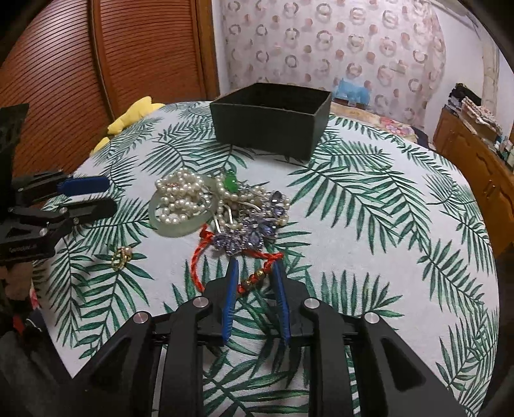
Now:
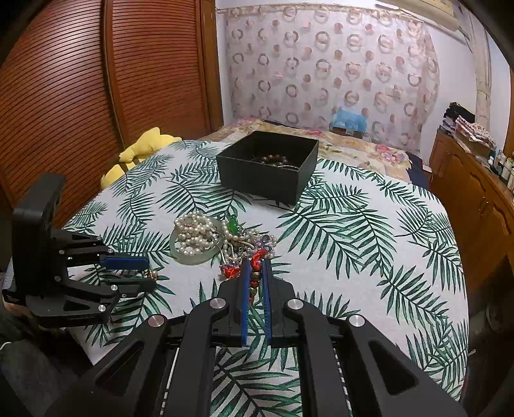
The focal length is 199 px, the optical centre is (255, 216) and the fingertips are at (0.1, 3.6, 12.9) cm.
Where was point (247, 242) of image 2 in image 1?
[251, 204]
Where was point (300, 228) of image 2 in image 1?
[318, 187]
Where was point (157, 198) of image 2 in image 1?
[140, 161]
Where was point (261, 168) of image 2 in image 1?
[267, 113]
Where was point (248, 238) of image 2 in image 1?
[251, 198]
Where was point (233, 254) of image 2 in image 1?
[231, 220]
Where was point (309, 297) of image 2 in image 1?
[339, 280]
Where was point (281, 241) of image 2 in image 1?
[295, 203]
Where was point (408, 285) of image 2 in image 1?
[447, 264]
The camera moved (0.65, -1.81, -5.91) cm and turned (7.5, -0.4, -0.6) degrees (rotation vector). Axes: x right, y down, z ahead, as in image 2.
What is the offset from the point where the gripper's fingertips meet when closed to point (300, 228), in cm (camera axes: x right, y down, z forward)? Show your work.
Same point in image 1: (318, 187)
Lens distortion: too large to triangulate
Estimated depth ≈ 24.4 cm
Right of the camera = (x − centre x) × depth / focal length = (300 − 255) × 24.4 / 199 = 5.5 cm
Down from the camera = (y − centre y) × depth / focal length = (228 − 216) × 24.4 / 199 = 1.5 cm
Offset = (right, down, depth) − fingertips = (5.5, 1.5, 24.4) − (0.1, 3.6, 12.9) = (5.4, -2.1, 11.5) cm
Between the fingers? no
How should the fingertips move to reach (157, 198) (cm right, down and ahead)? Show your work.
Same point in image 1: (140, 161)
Lens distortion: too large to triangulate
Estimated depth ≈ 31.2 cm
Right of the camera ≈ -17.0 cm
Down from the camera ≈ -3.1 cm
Offset = (right, down, depth) − fingertips = (-17.0, -3.1, 31.2) − (0.1, 3.6, 12.9) = (-17.1, -6.7, 18.3) cm
Between the fingers? no
